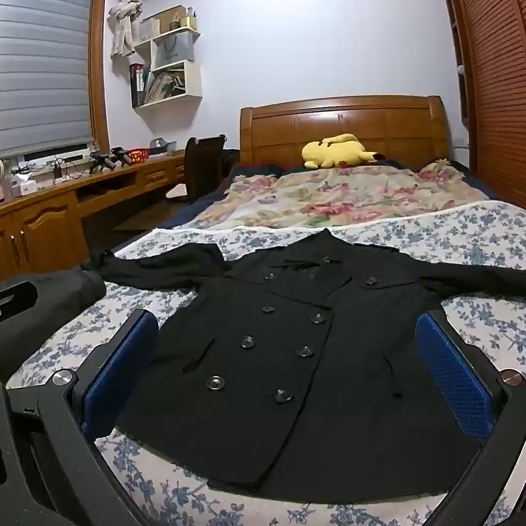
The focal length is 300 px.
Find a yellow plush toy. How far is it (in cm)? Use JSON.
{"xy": [338, 150], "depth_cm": 184.2}
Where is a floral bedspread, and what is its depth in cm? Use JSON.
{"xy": [376, 186], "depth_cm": 152.4}
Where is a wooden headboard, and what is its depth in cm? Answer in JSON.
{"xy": [406, 128], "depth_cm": 188.1}
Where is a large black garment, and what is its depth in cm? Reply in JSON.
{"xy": [288, 384], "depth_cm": 33.9}
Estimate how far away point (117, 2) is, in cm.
162.2
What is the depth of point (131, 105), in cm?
206.6
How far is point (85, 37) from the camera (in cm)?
149.4
